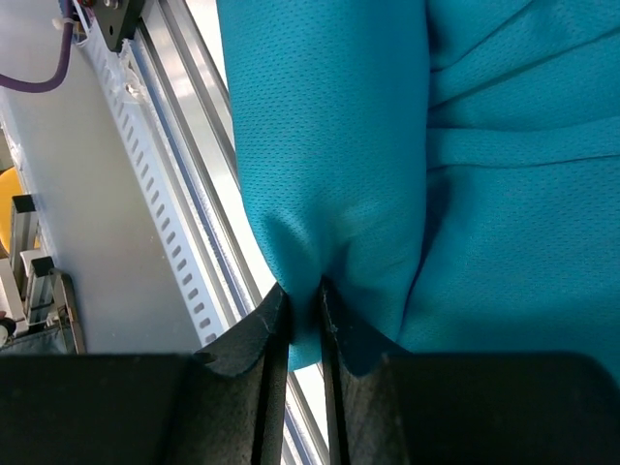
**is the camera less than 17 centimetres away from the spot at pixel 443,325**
yes

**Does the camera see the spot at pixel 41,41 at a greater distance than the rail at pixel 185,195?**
yes

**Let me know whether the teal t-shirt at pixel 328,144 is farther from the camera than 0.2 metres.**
no

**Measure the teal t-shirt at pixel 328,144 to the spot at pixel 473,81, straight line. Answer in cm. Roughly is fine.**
Best guess: 5 centimetres.

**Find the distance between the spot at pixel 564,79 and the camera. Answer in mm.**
I'd estimate 102 millimetres.

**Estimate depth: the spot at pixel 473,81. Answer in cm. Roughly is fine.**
It's 12 centimetres away.

